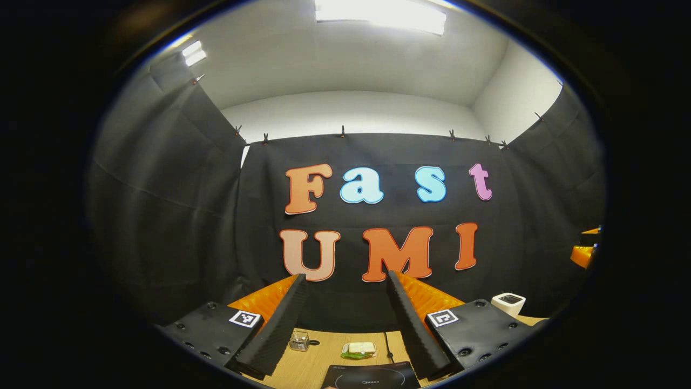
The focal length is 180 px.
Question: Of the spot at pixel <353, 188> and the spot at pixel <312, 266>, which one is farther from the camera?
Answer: spot at pixel <353, 188>

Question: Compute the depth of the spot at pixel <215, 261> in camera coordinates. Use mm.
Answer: 544

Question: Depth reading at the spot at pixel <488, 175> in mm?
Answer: 815

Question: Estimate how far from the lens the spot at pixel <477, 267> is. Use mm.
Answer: 623

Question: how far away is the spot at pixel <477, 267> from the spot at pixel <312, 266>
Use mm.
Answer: 835

